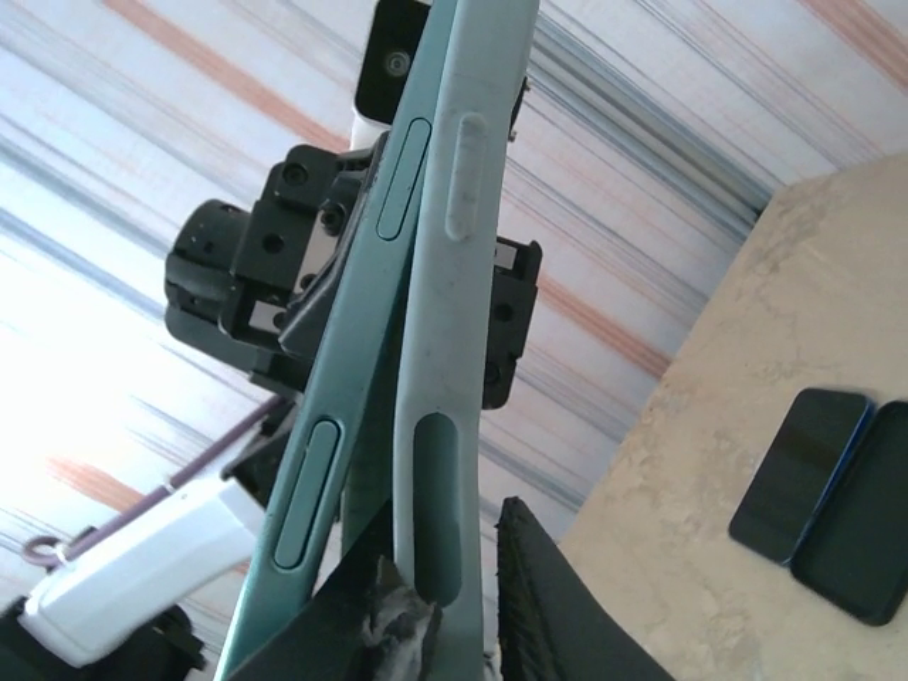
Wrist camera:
Give an estimate of the distance between the black case at pixel (853, 556) and the phone at pixel (812, 447). Use a full sentence. Answer: The segment joining the black case at pixel (853, 556) and the phone at pixel (812, 447) has a length of 4 in.
Guess the length of the phone at pixel (812, 447). Use a full sentence. Answer: The object referred to as the phone at pixel (812, 447) is roughly 6 in long.
the phone at pixel (812, 447) or the black case at pixel (853, 556) nearer to camera
Use a full sentence. Answer: Looking at the phone at pixel (812, 447) and the black case at pixel (853, 556), what sits nearer the lens is the black case.
